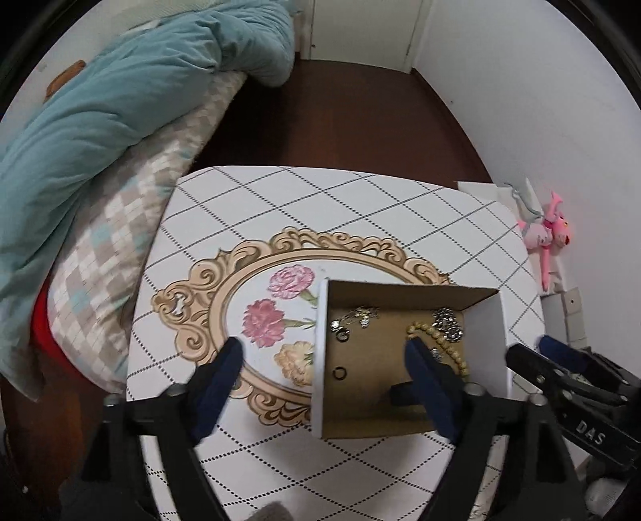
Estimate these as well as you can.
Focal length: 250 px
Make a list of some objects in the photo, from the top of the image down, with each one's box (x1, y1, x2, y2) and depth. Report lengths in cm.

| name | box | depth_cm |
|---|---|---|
| open cardboard box | [311, 279, 511, 439] | 21.9 |
| silver charm jewelry | [432, 307, 464, 343] | 24.1 |
| beige bead bracelet | [406, 322, 470, 377] | 23.4 |
| black ring | [332, 366, 347, 380] | 22.0 |

